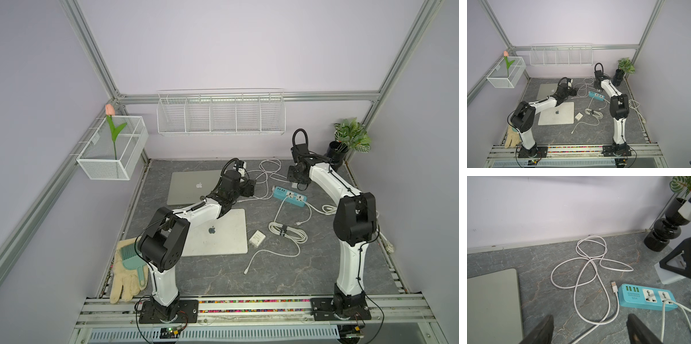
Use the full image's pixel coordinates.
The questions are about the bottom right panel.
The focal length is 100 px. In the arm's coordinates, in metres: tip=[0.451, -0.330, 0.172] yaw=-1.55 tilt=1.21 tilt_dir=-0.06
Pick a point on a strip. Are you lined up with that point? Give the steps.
Strip: at (646, 297)
Where the gripper would land if it went straight down: (573, 340)
Gap right in the image ≈ 0.186 m
Gap up in the image ≈ 0.089 m
Image right, in the arm's axes = (cos(yaw), sin(yaw)) = (cos(-1.55), sin(-1.55)) = (0.021, -1.000)
Image up, in the arm's axes = (-sin(yaw), cos(yaw)) = (1.000, 0.021)
Move = gap right · image right + gap up · image up = 0.186 · (0.021, -1.000) + 0.089 · (1.000, 0.021) = (0.093, -0.184) m
Goal = tip + move = (0.451, -0.330) + (0.093, -0.184) = (0.544, -0.514) m
Distance to move = √(0.093² + (-0.184)²) = 0.206 m
Lined up (within 0.02 m)? 0.206 ≥ 0.02, so no
